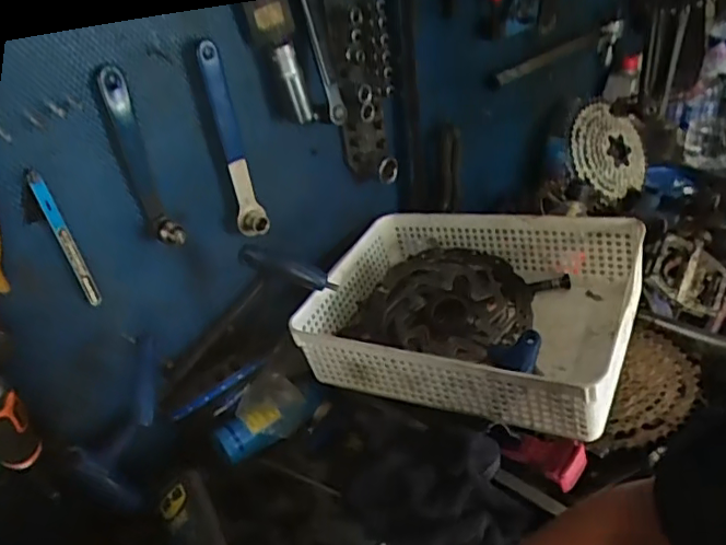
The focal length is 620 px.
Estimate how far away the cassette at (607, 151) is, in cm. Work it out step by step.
Edge pixels: (607, 102), (607, 201)
True size across the view ≈ 16.8 cm
Size in the image = 201 − 102 = 99 px
Depth = focal length × true size ÷ size in the image = 620 × 16.8 ÷ 99 = 105.2 cm
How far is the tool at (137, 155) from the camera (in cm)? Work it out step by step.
Edge pixels: (102, 67), (171, 244)
True size across the view ≈ 16.4 cm
Size in the image = √((171 − 102)² + (244 − 67)²) = 190 px
Depth = focal length × true size ÷ size in the image = 620 × 16.4 ÷ 190 = 53.5 cm
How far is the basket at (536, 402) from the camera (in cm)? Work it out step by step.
Edge pixels: (288, 322), (634, 322)
True size across the view ≈ 37.7 cm
Size in the image = 634 − 288 = 346 px
Depth = focal length × true size ÷ size in the image = 620 × 37.7 ÷ 346 = 67.6 cm
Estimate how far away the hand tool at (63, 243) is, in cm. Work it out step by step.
Edge pixels: (29, 170), (99, 305)
True size across the view ≈ 12.8 cm
Size in the image = √((99 − 29)² + (305 − 170)²) = 152 px
Depth = focal length × true size ÷ size in the image = 620 × 12.8 ÷ 152 = 52.2 cm
